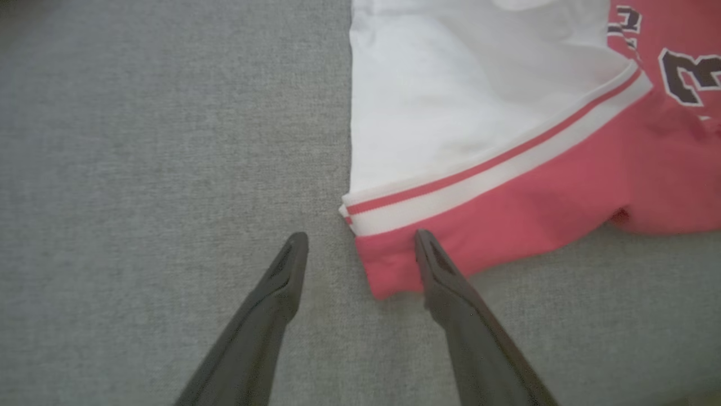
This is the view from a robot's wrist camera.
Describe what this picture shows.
A partly folded red and white jersey lies on a grey fabric-like surface, with two dark gripper fingers reaching in from the bottom of the view.
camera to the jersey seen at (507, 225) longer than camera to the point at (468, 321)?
Yes
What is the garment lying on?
A grey surface
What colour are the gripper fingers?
Dark grey or black
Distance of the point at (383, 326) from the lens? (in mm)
Approx. 118mm
